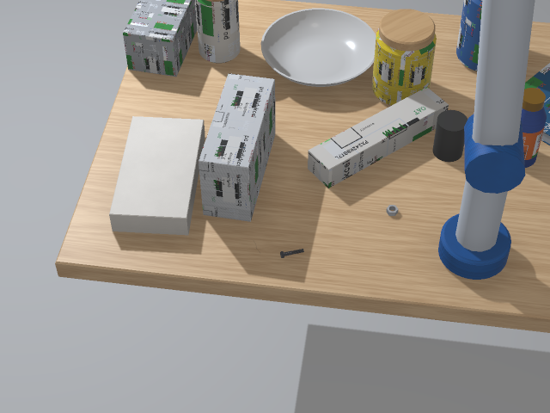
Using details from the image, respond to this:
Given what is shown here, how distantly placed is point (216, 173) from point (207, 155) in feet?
0.079

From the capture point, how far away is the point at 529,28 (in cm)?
100.4

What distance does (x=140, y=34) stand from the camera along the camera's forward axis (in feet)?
4.774

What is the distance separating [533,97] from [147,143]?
0.492m

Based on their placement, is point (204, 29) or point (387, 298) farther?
point (204, 29)

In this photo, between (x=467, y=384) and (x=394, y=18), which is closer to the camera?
(x=394, y=18)

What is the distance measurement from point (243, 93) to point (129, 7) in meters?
1.356

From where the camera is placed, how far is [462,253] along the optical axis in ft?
4.050

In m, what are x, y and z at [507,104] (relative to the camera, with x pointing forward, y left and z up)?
(1.062, -0.235, 0.103)

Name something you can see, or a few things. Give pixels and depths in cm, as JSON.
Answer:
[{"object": "cylinder", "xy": [449, 136], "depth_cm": 134.8}]

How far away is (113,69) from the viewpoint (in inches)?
96.29

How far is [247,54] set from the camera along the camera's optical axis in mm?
1530

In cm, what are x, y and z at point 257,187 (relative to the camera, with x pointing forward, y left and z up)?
(132.8, 2.2, 2.4)

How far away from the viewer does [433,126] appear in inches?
55.75

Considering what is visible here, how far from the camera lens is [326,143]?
1.356m

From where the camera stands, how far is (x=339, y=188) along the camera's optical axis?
135.3 cm

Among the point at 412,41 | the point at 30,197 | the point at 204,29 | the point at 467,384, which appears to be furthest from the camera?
the point at 30,197

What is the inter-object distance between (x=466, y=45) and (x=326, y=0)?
1178 millimetres
